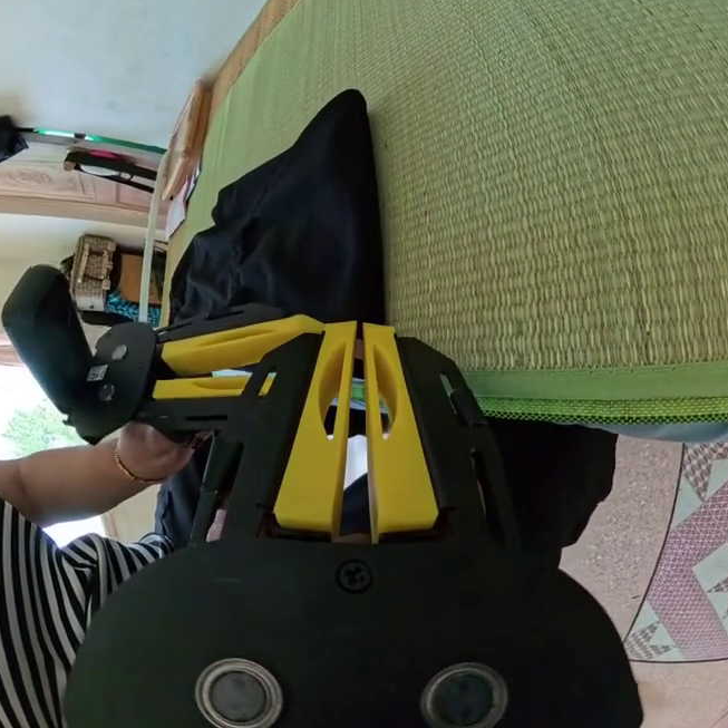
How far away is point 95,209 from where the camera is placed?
6.247 ft

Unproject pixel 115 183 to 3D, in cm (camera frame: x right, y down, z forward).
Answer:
(-185.7, -129.6, 161.7)

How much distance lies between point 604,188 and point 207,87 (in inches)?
64.15

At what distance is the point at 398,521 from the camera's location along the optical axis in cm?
6.3

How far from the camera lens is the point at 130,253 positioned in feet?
8.705

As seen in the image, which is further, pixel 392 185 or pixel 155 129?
pixel 155 129

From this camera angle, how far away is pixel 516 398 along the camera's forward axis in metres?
0.199

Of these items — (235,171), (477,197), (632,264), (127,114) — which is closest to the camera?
(632,264)

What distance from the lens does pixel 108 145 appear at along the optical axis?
114.6 centimetres

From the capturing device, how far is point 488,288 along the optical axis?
0.213 meters

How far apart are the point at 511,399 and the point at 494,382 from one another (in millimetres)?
17

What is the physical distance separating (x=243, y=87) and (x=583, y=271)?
3.404 ft

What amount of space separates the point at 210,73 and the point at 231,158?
821mm

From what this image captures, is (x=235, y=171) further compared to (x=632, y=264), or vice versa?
(x=235, y=171)

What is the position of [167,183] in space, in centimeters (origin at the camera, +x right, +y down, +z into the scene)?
(-93.2, -83.4, 114.2)

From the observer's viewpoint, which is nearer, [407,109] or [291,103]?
[407,109]

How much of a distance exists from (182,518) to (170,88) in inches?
68.18

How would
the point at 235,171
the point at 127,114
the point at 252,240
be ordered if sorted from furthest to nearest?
the point at 127,114 → the point at 235,171 → the point at 252,240

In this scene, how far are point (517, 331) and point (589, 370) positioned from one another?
0.181 feet

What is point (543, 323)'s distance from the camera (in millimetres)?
184

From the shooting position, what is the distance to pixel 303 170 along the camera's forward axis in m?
0.305

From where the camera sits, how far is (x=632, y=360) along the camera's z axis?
14.2 cm

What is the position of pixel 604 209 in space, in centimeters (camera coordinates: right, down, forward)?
(15.3, -9.3, 14.7)
